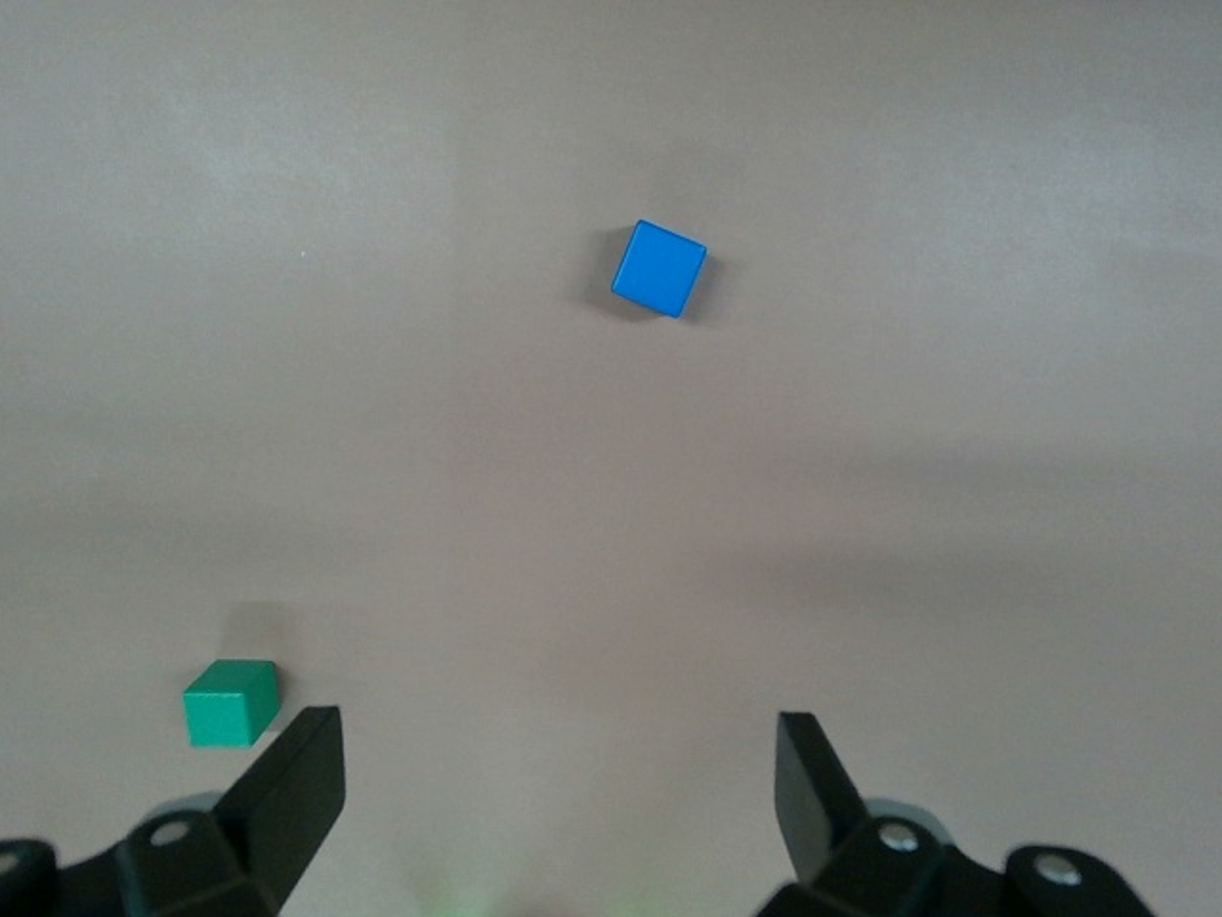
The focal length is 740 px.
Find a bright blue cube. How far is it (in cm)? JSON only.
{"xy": [659, 268], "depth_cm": 48.6}
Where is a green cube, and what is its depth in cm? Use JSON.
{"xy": [231, 702], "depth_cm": 56.5}
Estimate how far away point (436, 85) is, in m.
0.501
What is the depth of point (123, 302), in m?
0.536
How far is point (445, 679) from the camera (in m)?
0.613
